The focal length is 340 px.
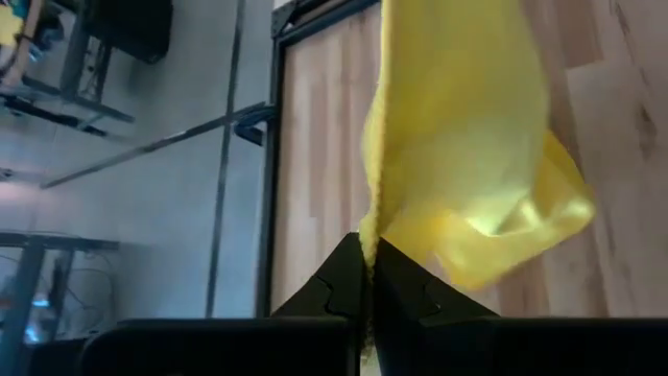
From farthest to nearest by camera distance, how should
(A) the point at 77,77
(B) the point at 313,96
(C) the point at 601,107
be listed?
(A) the point at 77,77 → (B) the point at 313,96 → (C) the point at 601,107

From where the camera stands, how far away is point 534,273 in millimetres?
325

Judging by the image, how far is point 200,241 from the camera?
7.048 feet

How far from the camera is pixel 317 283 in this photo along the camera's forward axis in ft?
0.230

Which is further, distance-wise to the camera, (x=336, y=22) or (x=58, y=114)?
(x=58, y=114)

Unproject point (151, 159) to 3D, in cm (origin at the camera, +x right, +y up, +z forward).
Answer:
(-154.0, 26.4, 280.1)

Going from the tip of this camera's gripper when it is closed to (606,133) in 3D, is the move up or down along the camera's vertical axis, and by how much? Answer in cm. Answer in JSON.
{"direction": "up", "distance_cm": 7.4}

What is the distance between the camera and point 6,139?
3061 millimetres

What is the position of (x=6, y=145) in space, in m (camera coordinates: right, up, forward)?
(-3.012, 0.413, 3.057)

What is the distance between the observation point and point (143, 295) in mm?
2394

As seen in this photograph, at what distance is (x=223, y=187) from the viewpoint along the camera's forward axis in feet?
7.058

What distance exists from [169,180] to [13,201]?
1.750 metres

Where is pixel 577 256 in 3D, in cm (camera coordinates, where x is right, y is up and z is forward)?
(22.2, -6.0, 30.9)

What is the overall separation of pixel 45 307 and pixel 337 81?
3.029 m

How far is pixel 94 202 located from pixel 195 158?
4.544 ft

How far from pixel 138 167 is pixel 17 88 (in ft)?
3.867

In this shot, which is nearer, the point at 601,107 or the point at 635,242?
the point at 635,242

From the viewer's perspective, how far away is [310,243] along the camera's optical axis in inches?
19.41

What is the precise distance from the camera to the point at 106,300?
2564 mm

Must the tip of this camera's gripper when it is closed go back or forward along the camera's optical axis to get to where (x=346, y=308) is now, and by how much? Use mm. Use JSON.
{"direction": "back", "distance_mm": 49}

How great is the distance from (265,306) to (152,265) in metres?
2.289

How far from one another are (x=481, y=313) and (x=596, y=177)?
33.6 centimetres

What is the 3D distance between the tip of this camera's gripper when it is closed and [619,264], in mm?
300

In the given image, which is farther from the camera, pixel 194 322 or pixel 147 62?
pixel 147 62

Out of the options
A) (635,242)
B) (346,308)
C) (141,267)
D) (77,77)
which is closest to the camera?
(346,308)

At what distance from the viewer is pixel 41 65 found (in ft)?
9.485

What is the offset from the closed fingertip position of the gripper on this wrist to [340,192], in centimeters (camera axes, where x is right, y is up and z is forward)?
(-0.4, 1.7, 37.3)
